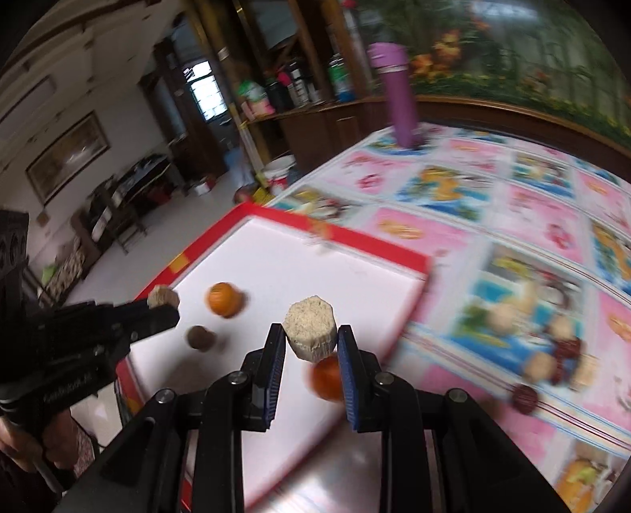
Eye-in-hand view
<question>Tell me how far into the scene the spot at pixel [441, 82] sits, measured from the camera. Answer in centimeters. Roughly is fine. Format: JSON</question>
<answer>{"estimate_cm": 87}</answer>
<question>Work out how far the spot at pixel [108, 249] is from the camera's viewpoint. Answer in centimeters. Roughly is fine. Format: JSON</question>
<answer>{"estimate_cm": 297}</answer>
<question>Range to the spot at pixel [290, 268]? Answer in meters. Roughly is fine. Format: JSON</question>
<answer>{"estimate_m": 0.25}</answer>
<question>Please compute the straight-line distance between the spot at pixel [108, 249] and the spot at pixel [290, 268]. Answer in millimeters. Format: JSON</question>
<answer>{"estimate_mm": 4313}</answer>
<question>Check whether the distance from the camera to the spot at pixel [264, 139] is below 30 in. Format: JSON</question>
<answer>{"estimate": false}</answer>
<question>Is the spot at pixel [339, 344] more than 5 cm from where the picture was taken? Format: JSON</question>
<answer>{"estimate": true}</answer>
